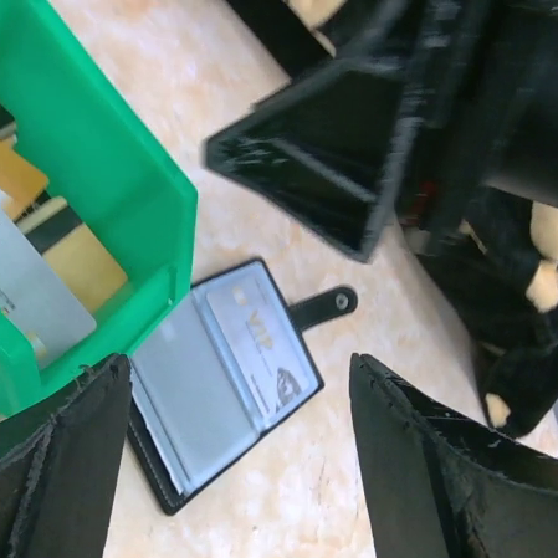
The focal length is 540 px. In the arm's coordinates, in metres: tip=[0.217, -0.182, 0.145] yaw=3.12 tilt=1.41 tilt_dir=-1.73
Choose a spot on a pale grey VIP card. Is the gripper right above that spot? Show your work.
Pale grey VIP card: pixel (224, 372)
Where the gripper would land: (45, 450)
Gap right in the picture ~ 0.094 m
Gap up in the picture ~ 0.056 m
Picture right, in the arm's axes = (cos(yaw), sin(yaw)) = (cos(3.12), sin(3.12)) = (-1.000, 0.022)
Picture up, in the arm's axes = (-sin(yaw), cos(yaw)) = (-0.022, -1.000)
Move = gap right * picture right + gap up * picture up = 0.094 * (-1.000, 0.022) + 0.056 * (-0.022, -1.000) = (-0.095, -0.054) m
New position = tip + move = (0.217, -0.182) + (-0.095, -0.054) = (0.122, -0.236) m
Distance to move = sqrt((-0.095)**2 + (-0.054)**2) = 0.109 m
Lined up (within 0.02 m)? 0.109 >= 0.02, so no
